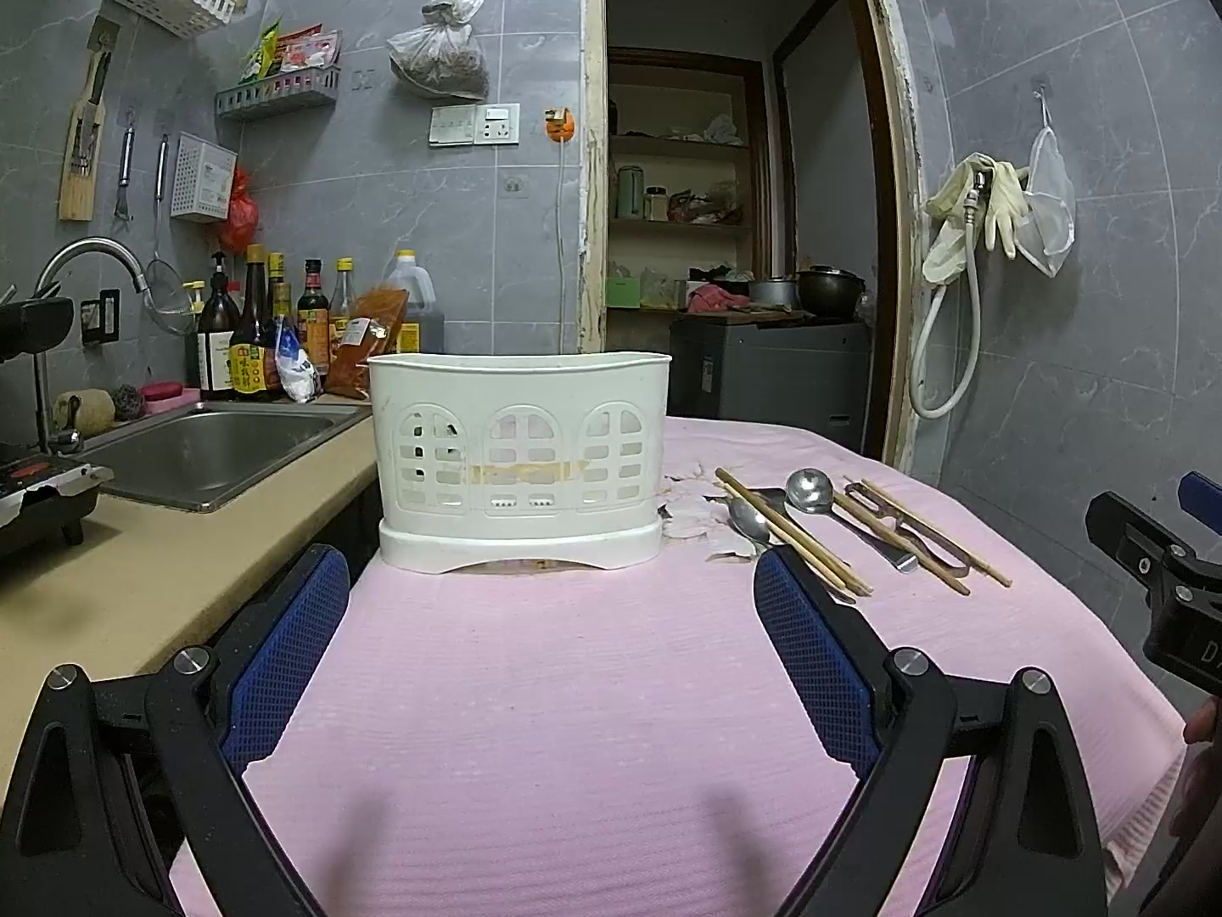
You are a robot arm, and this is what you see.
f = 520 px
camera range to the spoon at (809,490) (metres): 0.395
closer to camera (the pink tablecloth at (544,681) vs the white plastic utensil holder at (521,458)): pink tablecloth
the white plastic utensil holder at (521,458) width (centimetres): 11.8
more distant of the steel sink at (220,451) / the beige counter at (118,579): steel sink
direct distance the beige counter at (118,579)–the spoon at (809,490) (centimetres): 51.5
